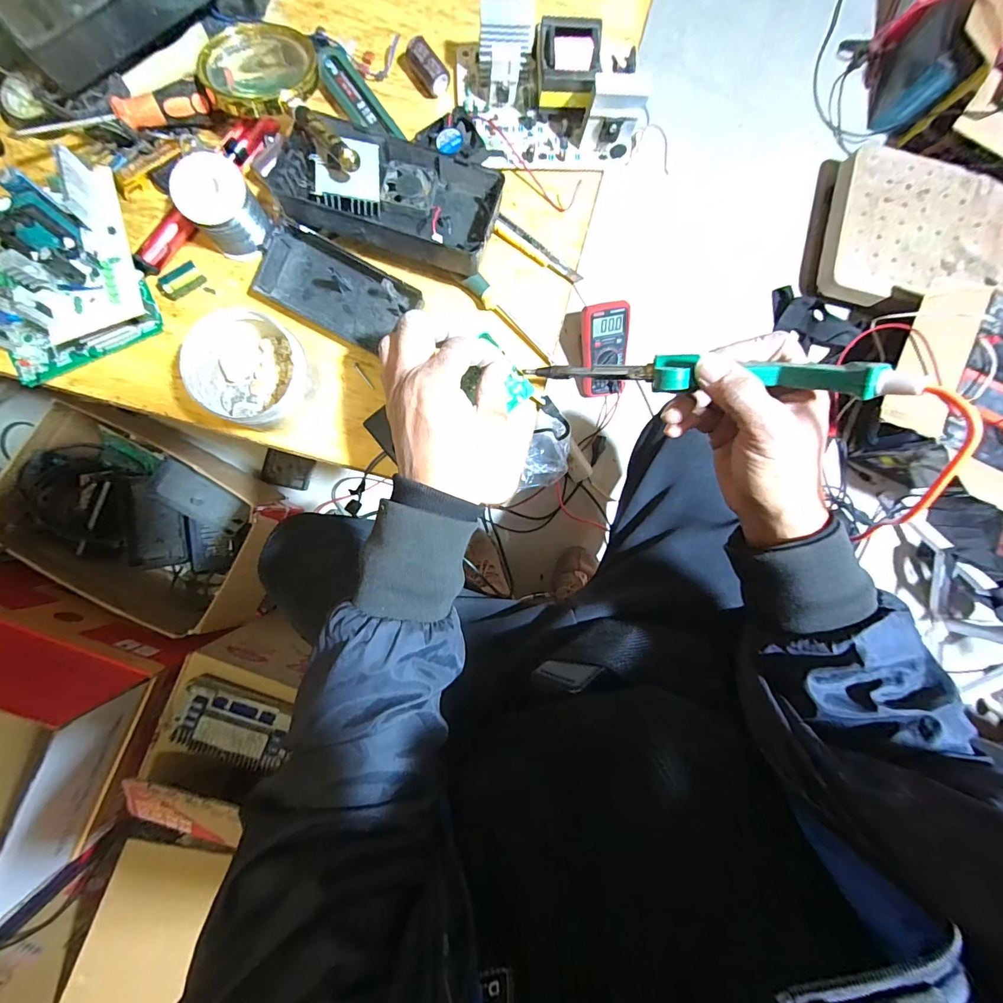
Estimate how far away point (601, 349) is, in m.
0.866
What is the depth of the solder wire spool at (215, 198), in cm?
35.1
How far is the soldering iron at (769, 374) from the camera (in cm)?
29.3
